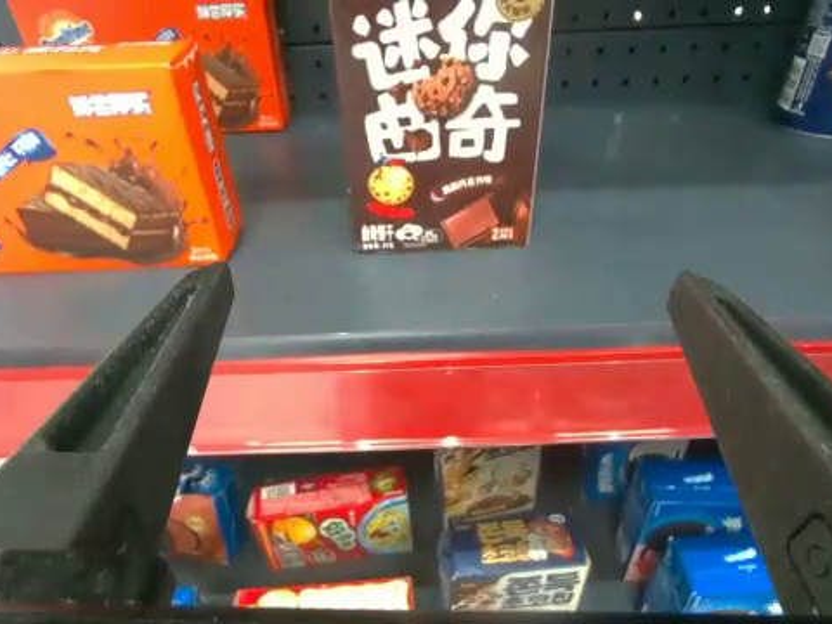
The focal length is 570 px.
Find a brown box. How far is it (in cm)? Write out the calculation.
Location: (442, 59)
Edges: (344, 125), (539, 125)
Apparent size = 539 - 344 = 195 px
True size: about 8.7 cm
Depth = focal length * true size / apparent size = 570 * 8.7 / 195 = 25.4 cm
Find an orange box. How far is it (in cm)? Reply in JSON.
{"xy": [42, 162], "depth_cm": 25.4}
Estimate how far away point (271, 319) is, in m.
0.25
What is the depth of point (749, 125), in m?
0.43
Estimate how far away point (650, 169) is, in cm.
36.9
